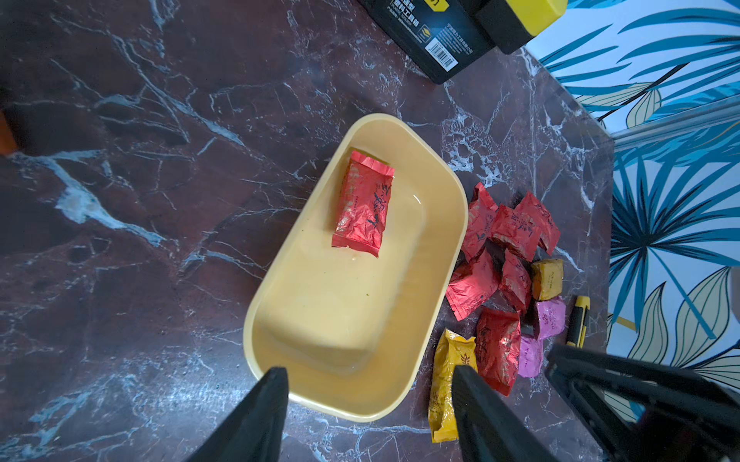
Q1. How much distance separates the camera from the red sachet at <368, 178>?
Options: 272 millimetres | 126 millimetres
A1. 272 millimetres

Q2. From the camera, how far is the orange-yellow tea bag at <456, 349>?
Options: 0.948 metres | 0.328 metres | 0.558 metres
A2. 0.328 metres

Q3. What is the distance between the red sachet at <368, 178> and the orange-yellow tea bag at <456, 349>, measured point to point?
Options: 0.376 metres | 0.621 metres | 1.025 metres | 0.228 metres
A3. 0.228 metres

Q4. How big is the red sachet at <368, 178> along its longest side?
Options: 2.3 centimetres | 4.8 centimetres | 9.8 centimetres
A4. 9.8 centimetres

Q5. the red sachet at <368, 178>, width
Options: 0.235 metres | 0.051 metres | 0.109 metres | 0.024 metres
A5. 0.051 metres

